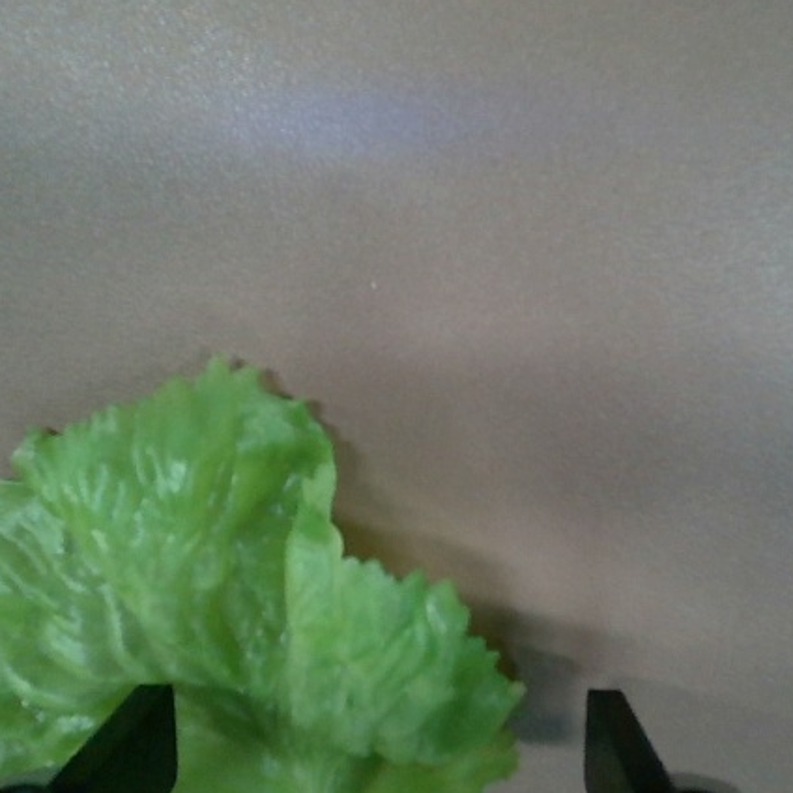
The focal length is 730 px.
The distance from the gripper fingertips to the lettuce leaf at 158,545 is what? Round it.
0.06m
